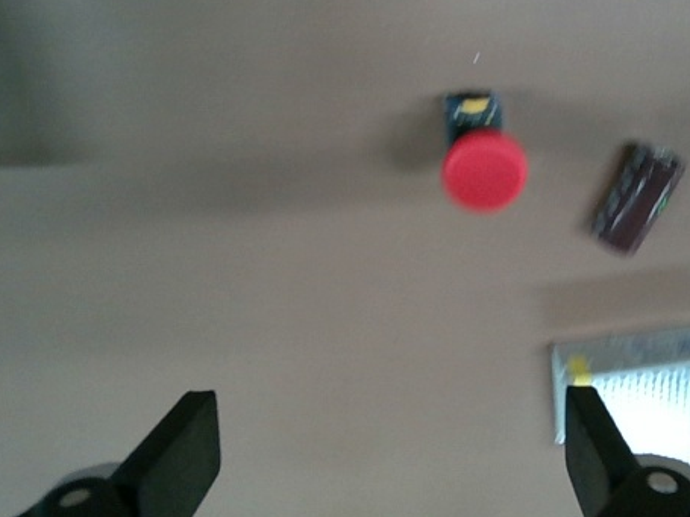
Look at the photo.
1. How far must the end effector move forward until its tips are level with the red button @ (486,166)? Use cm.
approx. 10.5 centimeters
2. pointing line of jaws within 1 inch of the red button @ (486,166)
no
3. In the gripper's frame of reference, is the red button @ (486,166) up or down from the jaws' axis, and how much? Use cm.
5.9 centimeters up
